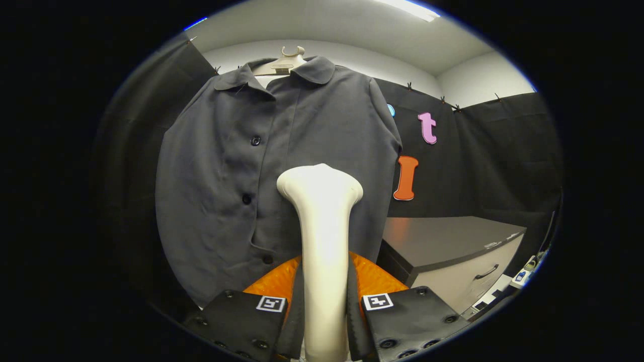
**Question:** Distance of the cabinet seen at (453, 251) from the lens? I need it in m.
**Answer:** The cabinet seen at (453, 251) has a depth from the camera of 0.209 m.

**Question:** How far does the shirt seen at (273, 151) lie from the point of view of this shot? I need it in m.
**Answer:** The shirt seen at (273, 151) sits 0.235 m from the camera.

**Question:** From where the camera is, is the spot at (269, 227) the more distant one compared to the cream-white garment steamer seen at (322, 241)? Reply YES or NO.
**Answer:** YES

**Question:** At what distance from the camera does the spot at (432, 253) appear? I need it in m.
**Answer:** Measured from the camera, the spot at (432, 253) is 0.210 m away.

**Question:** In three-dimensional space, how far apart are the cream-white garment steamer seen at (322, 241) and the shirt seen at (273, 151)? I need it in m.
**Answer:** Taking depth into account, the cream-white garment steamer seen at (322, 241) and the shirt seen at (273, 151) are 0.178 m apart.

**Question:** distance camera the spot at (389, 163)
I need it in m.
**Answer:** Measured from the camera, the spot at (389, 163) is 0.230 m away.

